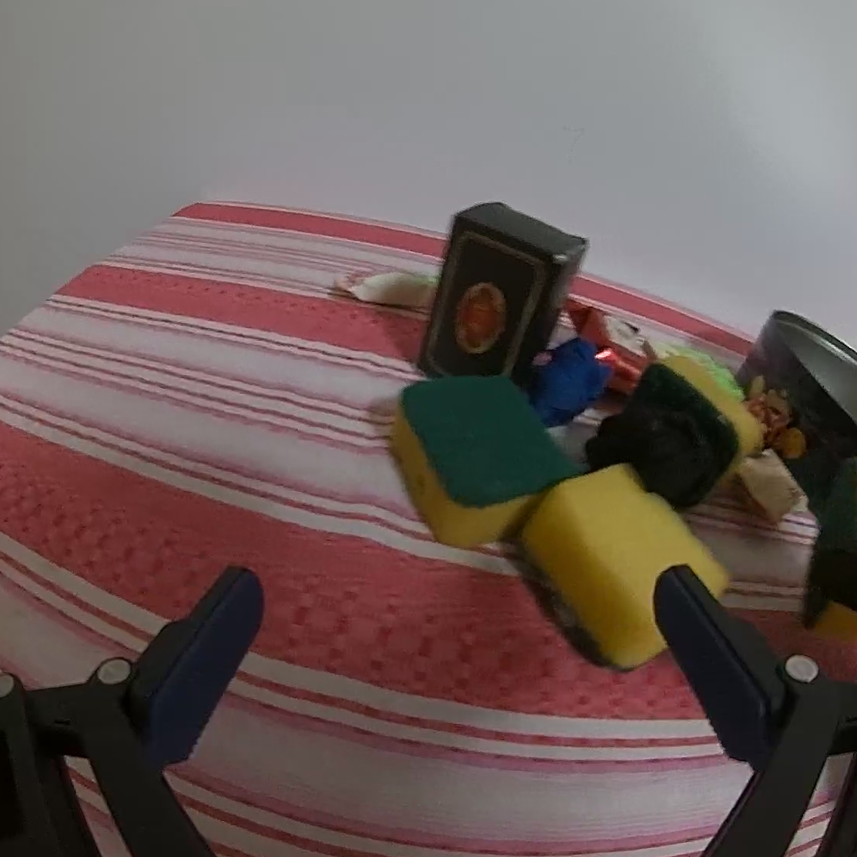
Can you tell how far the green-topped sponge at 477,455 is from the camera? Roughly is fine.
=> 17 centimeters
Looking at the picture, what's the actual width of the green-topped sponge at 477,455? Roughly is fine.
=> 6 centimeters
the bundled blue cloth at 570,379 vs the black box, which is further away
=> The bundled blue cloth
